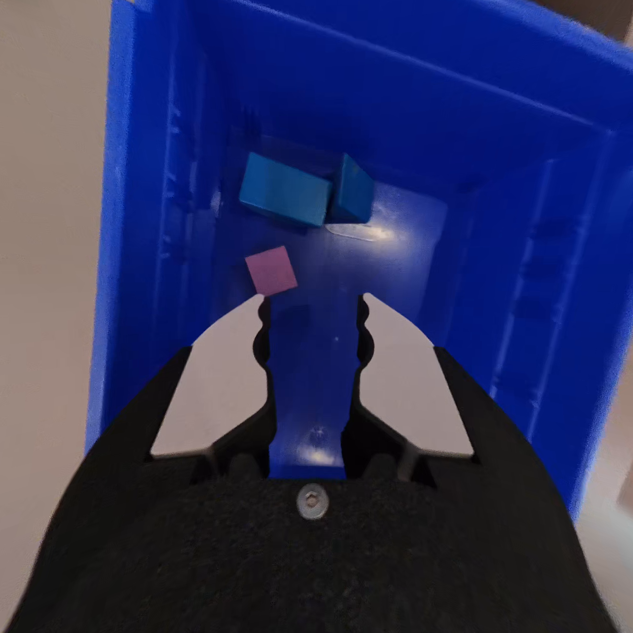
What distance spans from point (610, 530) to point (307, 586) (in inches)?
17.31

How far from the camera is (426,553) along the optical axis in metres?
0.043

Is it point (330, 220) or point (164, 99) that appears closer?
point (164, 99)

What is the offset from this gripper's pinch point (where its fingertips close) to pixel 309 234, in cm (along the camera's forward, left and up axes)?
(4.4, 0.4, 4.8)

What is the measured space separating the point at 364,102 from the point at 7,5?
20.1 centimetres

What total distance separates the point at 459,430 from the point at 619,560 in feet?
1.461

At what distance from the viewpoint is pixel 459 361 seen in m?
0.200

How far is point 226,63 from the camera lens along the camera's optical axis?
0.123m

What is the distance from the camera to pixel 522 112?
128 mm

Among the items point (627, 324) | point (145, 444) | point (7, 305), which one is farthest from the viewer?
point (7, 305)

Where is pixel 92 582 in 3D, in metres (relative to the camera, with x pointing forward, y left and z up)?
(0.040, 0.034, -0.040)

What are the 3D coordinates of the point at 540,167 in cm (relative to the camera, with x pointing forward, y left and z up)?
(15.9, -13.4, 9.0)

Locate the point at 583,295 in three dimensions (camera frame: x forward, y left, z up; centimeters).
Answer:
(13.2, -13.3, 1.1)

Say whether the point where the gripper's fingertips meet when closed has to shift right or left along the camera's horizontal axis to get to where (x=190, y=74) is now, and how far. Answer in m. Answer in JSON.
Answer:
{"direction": "left", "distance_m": 0.050}

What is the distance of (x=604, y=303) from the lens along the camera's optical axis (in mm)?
124

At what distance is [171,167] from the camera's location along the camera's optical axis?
104 mm

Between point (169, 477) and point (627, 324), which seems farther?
point (627, 324)

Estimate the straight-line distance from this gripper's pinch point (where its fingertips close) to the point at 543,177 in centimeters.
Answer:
15.4

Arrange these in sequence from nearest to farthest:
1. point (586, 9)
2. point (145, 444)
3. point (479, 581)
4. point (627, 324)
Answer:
point (479, 581), point (145, 444), point (627, 324), point (586, 9)

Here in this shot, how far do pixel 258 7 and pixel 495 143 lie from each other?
13.5cm

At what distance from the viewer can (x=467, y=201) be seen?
0.204 metres

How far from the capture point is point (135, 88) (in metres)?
0.078

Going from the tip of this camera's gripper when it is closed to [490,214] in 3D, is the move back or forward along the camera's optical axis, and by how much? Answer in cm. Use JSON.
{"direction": "forward", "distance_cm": 4.6}

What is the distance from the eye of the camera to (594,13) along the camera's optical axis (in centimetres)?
20.1

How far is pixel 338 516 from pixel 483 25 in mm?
159

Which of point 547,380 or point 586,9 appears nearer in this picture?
point 547,380

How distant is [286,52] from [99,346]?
13.8 centimetres
